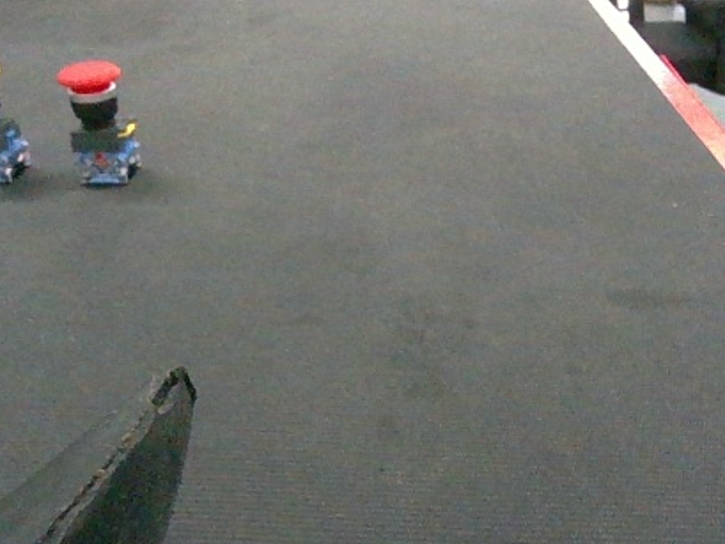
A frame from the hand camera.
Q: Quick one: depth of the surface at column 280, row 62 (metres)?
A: 0.756 metres.
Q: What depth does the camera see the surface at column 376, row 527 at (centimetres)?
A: 27.2 centimetres.
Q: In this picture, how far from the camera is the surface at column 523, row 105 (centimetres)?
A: 64.3 centimetres.
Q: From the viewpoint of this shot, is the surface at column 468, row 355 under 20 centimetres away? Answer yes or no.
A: No.
